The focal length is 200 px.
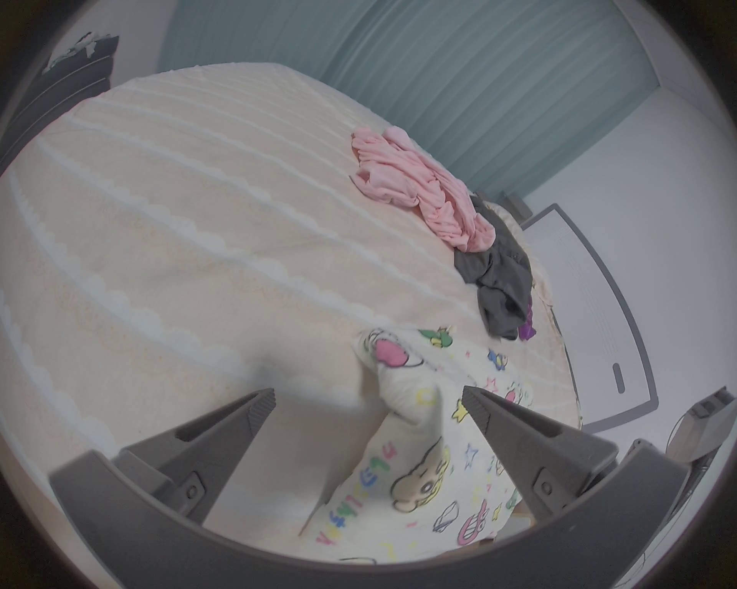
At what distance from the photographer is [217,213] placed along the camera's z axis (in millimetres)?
142

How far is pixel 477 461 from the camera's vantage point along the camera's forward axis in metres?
0.12

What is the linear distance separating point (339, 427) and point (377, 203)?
0.30 m

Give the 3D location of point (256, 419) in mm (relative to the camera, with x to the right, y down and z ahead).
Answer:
(-50, 56, 73)

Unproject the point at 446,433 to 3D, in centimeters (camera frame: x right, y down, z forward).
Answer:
(5.2, 9.0, 10.8)

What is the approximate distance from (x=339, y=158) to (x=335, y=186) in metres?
0.10

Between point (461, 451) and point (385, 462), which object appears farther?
point (461, 451)

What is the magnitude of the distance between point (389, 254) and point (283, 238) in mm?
134

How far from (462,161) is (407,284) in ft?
5.25

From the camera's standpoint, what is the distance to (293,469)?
9.5 centimetres

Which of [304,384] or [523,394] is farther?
[523,394]

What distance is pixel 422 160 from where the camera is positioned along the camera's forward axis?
1.132ft

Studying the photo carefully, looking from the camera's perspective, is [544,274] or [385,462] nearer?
[385,462]

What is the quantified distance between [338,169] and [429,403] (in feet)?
1.10

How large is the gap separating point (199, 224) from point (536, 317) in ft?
3.14

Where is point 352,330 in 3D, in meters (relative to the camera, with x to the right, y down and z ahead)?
(-0.013, 0.031, 0.169)

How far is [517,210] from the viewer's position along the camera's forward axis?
1342 mm

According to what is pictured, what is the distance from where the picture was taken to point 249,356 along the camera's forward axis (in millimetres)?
115

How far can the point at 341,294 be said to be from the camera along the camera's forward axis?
0.592 feet

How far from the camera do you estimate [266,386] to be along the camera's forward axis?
0.369 ft

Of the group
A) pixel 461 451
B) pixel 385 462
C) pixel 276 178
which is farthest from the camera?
pixel 276 178

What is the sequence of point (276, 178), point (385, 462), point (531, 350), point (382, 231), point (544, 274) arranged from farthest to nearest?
1. point (544, 274)
2. point (531, 350)
3. point (382, 231)
4. point (276, 178)
5. point (385, 462)

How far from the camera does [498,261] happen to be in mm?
388
